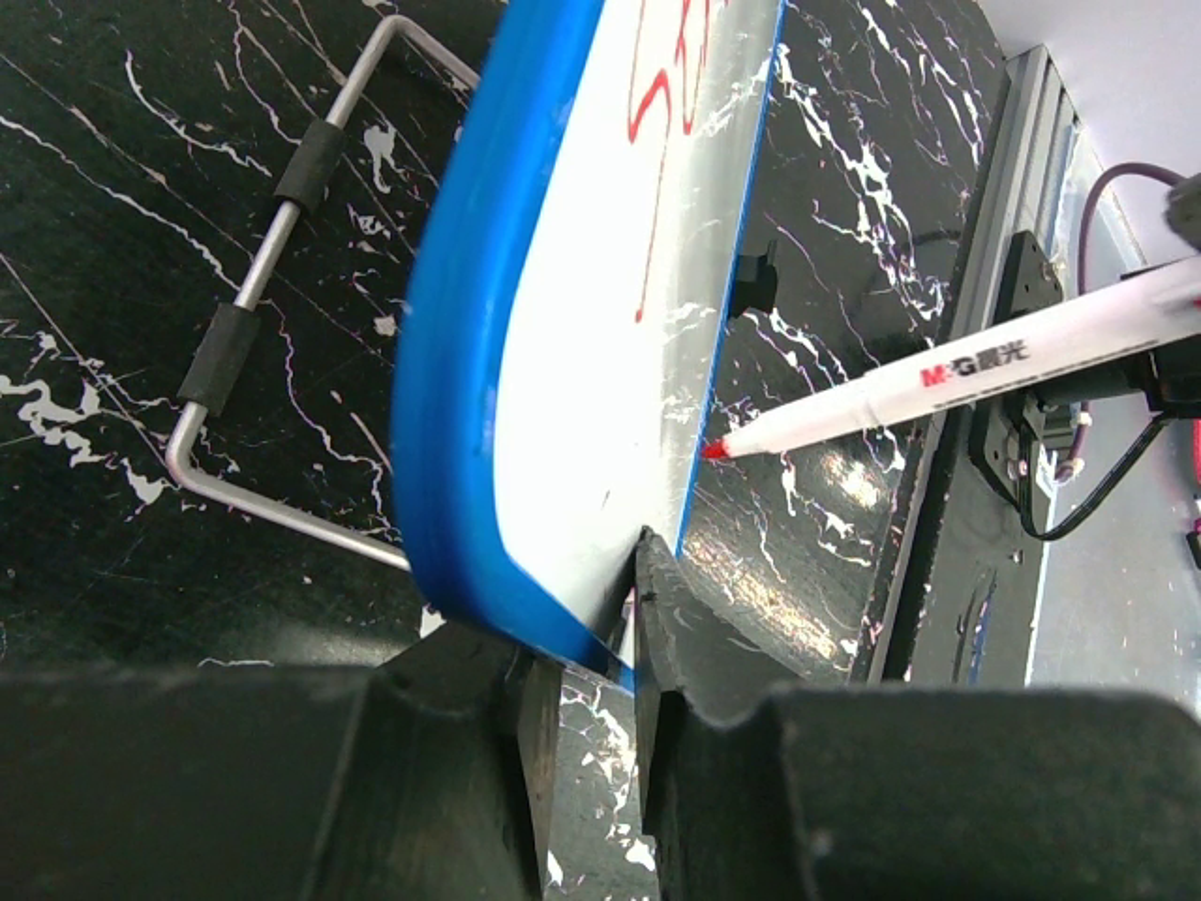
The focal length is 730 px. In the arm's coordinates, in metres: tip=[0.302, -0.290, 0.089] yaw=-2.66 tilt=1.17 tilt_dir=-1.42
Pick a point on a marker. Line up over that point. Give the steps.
Marker: pixel (1149, 310)
Spot straight below the gripper: (424, 564)
Offset right in the picture ≈ 0.032 m
Offset up in the picture ≈ 0.032 m
Picture right, in the arm's axes = (cos(yaw), sin(yaw)) = (cos(-2.66), sin(-2.66)) = (-0.886, -0.463)
Picture up, in the arm's axes = (-sin(yaw), cos(yaw)) = (0.463, -0.886)
Move = offset right * picture right + offset up * picture up = 0.032 * (-0.886, -0.463) + 0.032 * (0.463, -0.886) = (-0.014, -0.043) m
New position = tip + move = (0.302, -0.290) + (-0.014, -0.043) = (0.288, -0.333) m
Length of the move = sqrt((-0.014)^2 + (-0.043)^2) = 0.045 m
Lined up already (within 0.02 m)? 0.045 >= 0.02, so no
